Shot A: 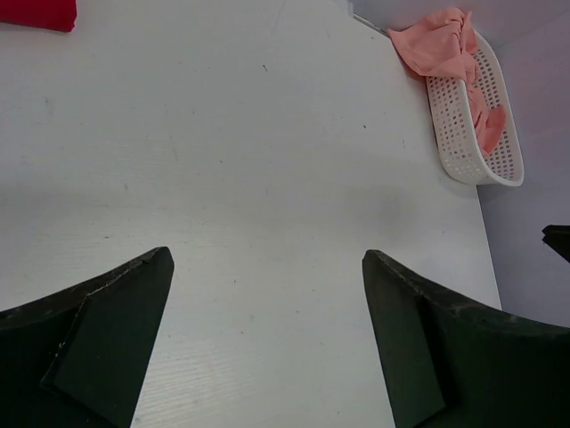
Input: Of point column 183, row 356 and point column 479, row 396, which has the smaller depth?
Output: That's point column 479, row 396.
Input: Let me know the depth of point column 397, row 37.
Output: 71 centimetres, roughly.
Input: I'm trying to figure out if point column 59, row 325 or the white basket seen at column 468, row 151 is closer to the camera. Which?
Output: I'd say point column 59, row 325.
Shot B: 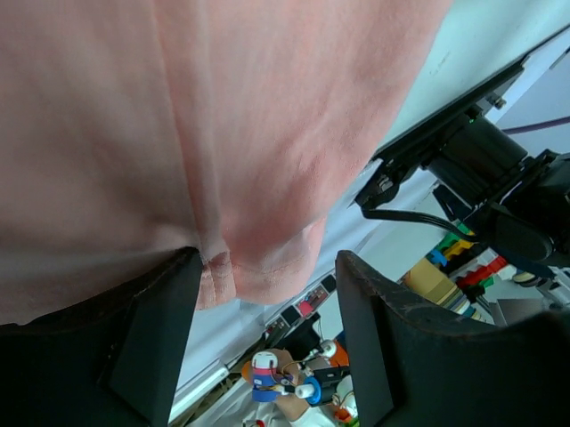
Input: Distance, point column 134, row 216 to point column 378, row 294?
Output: Somewhere around 8 centimetres.
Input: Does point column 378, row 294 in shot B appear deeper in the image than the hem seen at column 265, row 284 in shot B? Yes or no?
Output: No
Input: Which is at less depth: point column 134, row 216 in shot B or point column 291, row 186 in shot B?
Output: Point column 134, row 216 in shot B is nearer.
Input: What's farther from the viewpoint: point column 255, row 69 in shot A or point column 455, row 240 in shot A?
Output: That would be point column 455, row 240 in shot A.
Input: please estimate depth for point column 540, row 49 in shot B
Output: 34 centimetres from the camera.
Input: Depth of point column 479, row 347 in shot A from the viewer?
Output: I'd say 6 centimetres.
